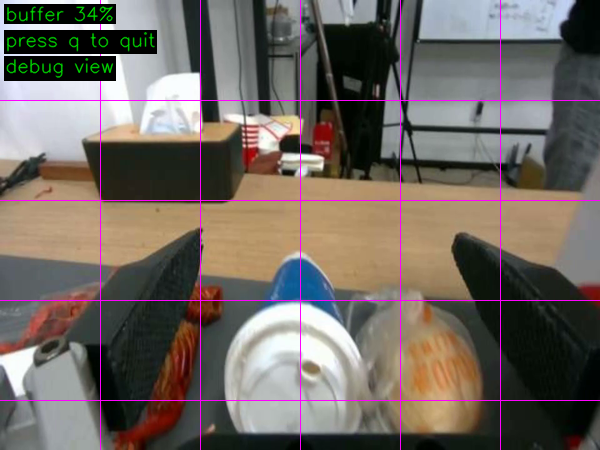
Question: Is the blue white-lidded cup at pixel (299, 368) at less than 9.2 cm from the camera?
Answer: nope

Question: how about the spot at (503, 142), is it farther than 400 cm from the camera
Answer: nope

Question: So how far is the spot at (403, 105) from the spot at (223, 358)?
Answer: 185 cm

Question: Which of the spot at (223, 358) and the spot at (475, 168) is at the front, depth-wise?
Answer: the spot at (223, 358)

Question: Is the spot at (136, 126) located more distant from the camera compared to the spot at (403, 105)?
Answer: nope

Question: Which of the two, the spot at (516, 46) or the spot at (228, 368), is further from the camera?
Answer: the spot at (516, 46)

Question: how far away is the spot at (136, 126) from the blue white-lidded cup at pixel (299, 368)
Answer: 52 cm

